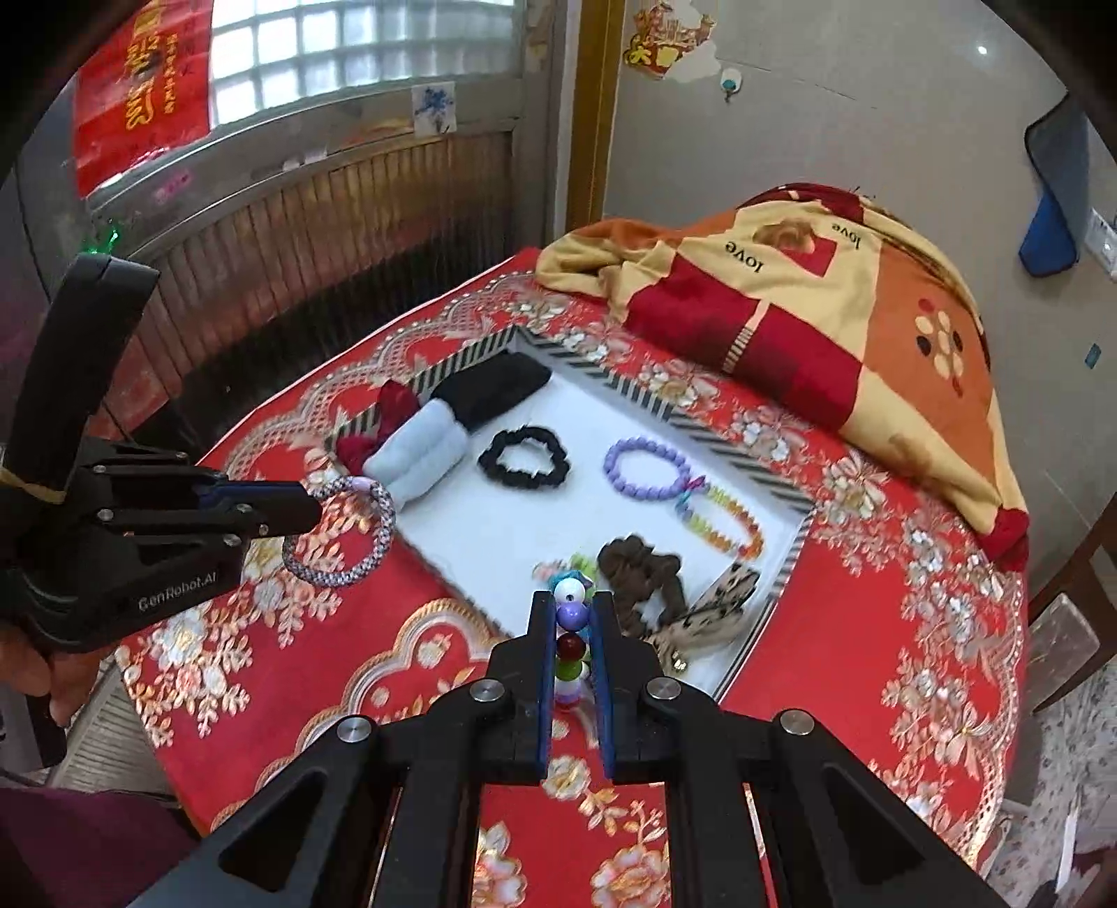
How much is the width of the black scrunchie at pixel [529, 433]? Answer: Around 2.7 inches
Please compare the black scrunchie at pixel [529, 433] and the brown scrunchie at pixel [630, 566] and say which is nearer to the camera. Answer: The brown scrunchie
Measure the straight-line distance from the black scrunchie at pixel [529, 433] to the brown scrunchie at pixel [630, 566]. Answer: Around 5.4 inches
